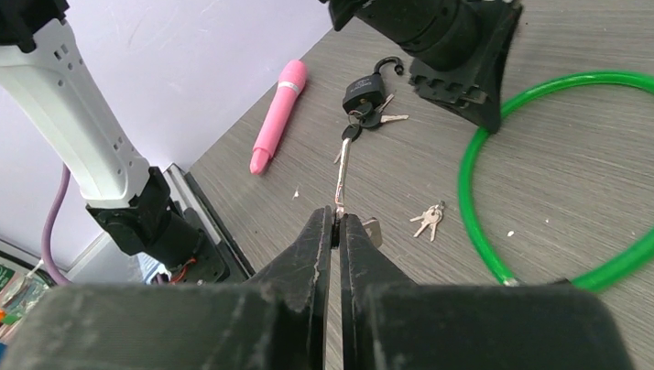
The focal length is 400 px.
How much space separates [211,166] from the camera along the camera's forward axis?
71.8cm

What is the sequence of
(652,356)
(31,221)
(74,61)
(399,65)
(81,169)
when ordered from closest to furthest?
1. (652,356)
2. (74,61)
3. (81,169)
4. (399,65)
5. (31,221)

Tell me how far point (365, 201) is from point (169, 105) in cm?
52.1

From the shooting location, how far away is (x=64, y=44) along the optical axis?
1.117 feet

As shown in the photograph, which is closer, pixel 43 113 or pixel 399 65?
pixel 43 113

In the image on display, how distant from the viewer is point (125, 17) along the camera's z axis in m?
0.692

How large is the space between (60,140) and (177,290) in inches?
16.77

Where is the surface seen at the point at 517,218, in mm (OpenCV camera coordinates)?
(159, 28, 321)

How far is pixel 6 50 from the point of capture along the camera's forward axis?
0.307 m

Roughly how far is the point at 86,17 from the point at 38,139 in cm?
22.4

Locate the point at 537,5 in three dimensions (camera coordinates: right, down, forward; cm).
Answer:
(26.2, -22.3, 47.3)

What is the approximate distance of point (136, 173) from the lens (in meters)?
0.445

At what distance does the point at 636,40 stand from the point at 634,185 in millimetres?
170

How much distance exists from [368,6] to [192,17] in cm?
59.5

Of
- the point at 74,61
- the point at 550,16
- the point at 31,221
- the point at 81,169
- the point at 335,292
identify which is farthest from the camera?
the point at 31,221

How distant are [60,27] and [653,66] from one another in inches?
20.13

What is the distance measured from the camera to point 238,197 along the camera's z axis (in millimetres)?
597

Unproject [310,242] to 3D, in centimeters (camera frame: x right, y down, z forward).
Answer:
(-0.4, 1.6, 11.0)

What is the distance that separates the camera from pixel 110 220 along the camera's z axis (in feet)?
1.493

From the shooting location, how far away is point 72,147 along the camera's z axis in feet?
1.279

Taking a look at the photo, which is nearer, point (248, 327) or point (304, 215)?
point (248, 327)

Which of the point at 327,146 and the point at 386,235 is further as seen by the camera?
the point at 327,146

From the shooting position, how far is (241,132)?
2.409ft
